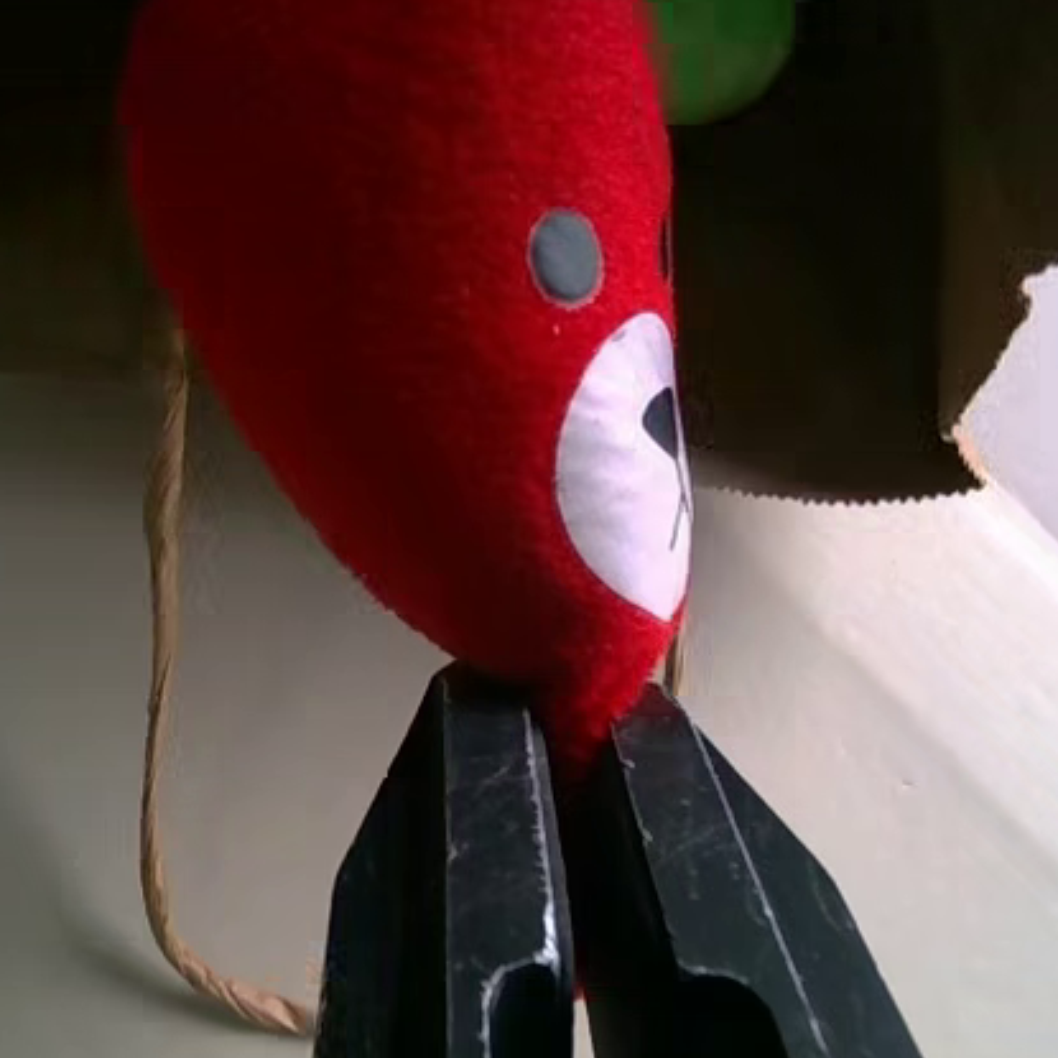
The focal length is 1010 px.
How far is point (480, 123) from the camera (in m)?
0.07
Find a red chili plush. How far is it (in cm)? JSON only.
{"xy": [398, 164], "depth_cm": 6.8}
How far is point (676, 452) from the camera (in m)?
0.08
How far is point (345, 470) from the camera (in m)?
0.07
